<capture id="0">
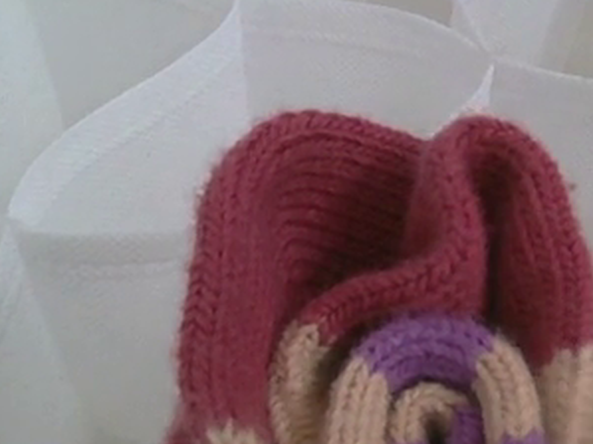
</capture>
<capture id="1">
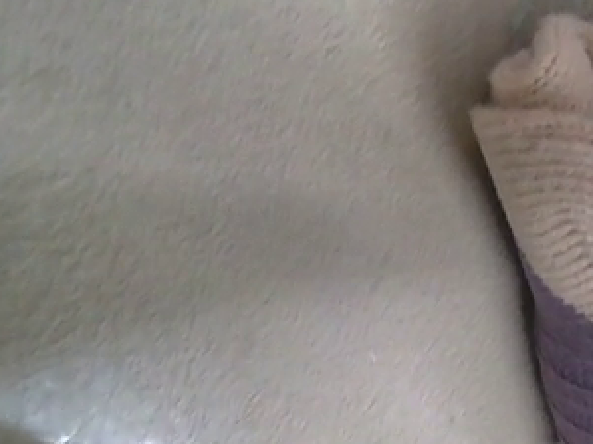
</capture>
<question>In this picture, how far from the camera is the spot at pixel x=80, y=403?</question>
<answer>8.7 centimetres</answer>
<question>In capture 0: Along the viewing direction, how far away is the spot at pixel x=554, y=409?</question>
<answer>6.6 centimetres</answer>
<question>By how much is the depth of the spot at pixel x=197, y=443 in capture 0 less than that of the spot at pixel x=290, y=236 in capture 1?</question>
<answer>3.7 centimetres</answer>
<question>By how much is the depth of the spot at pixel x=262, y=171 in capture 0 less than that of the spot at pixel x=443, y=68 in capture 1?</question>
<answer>3.2 centimetres</answer>
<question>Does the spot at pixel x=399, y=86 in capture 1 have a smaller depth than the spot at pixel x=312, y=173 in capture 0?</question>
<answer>no</answer>
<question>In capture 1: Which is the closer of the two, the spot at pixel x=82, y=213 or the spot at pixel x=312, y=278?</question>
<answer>the spot at pixel x=82, y=213</answer>
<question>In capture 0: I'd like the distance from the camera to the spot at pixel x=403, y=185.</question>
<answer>8.9 centimetres</answer>
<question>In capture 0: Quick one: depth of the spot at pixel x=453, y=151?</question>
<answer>8.0 centimetres</answer>
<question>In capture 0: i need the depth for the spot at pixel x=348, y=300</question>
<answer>7.5 centimetres</answer>
